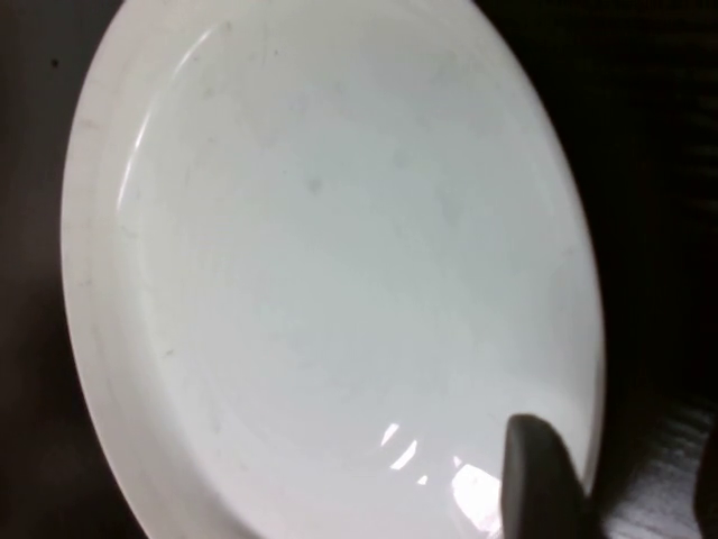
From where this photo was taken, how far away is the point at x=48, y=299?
28.2 cm
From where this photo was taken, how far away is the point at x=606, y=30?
12.5 cm
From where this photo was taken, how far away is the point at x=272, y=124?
18.0 cm
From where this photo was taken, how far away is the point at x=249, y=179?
19.0 cm
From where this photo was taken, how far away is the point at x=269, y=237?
18.9 cm
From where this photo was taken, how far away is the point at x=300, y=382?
19.2 cm
